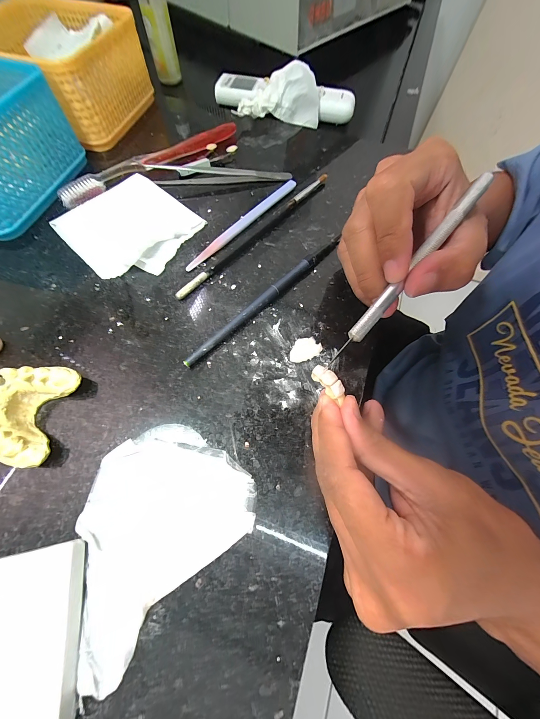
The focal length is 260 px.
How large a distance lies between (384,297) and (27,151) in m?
0.291

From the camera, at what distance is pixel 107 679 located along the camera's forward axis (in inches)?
4.21

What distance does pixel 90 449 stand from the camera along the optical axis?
0.492ft

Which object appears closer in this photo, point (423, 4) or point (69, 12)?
point (69, 12)

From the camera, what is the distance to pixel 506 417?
207mm

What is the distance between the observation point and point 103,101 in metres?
0.243

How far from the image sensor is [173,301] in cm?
19.2

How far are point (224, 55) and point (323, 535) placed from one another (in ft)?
2.277

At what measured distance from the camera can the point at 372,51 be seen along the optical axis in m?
0.462

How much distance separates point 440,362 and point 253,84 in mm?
418

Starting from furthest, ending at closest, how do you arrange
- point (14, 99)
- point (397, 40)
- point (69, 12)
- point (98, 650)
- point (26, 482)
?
1. point (397, 40)
2. point (69, 12)
3. point (14, 99)
4. point (26, 482)
5. point (98, 650)

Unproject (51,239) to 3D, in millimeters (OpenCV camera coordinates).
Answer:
(-181, -100, 213)

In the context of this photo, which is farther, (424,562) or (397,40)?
(397,40)

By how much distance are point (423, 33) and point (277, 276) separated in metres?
0.786

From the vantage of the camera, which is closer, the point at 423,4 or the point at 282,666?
the point at 282,666

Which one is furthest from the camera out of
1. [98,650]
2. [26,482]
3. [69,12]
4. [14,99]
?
[69,12]

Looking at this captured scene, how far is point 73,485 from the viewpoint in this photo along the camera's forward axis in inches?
5.58

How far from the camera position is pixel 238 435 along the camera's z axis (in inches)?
6.13

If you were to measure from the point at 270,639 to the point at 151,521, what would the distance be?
0.079 m

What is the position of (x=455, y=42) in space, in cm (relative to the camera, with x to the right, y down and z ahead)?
(47.8, -81.9, 66.4)

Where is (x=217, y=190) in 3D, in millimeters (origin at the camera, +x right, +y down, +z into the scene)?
(-51, -166, 252)

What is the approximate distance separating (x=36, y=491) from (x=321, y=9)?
613 mm

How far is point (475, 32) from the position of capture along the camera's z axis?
0.611 metres
